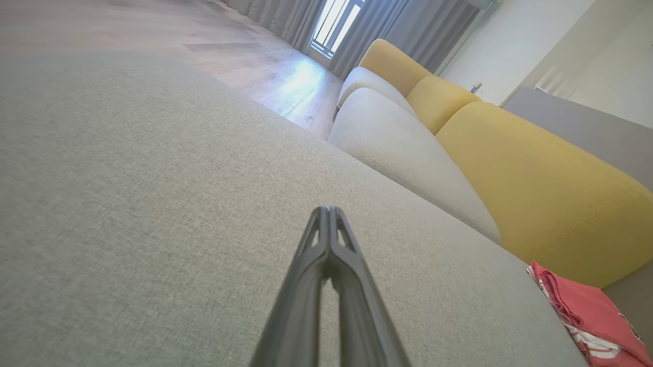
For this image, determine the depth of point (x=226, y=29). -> It's 2.16 m away.
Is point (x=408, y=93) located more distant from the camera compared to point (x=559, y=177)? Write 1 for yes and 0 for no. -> 1
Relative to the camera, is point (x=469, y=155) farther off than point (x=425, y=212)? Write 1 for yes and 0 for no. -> 1
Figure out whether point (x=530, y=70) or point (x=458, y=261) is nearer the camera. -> point (x=458, y=261)
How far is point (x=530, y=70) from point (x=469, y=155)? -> I'd say 0.96 m.
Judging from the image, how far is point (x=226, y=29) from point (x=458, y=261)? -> Roughly 2.62 m in a straight line.
